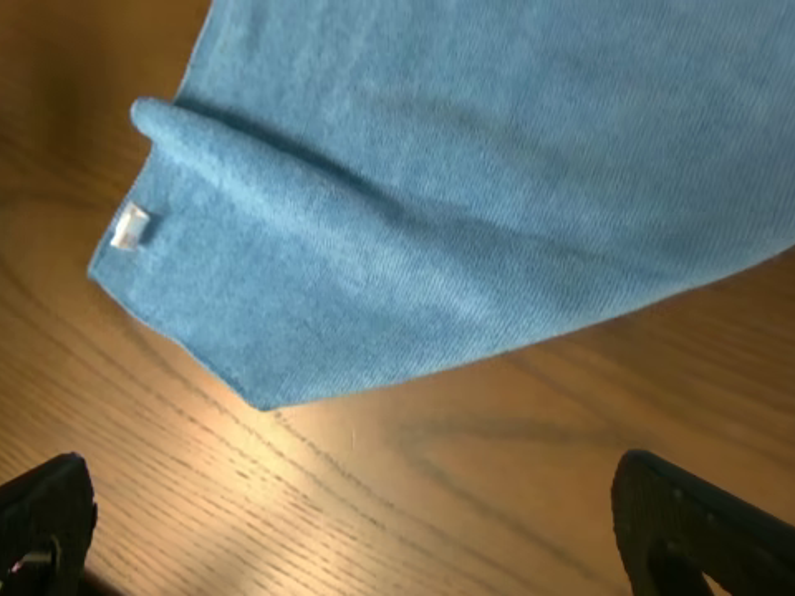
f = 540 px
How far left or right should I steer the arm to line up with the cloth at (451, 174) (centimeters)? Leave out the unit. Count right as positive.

4.8

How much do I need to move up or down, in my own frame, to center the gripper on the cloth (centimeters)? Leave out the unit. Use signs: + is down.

-1.9

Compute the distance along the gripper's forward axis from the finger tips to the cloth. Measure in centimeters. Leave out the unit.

17.7

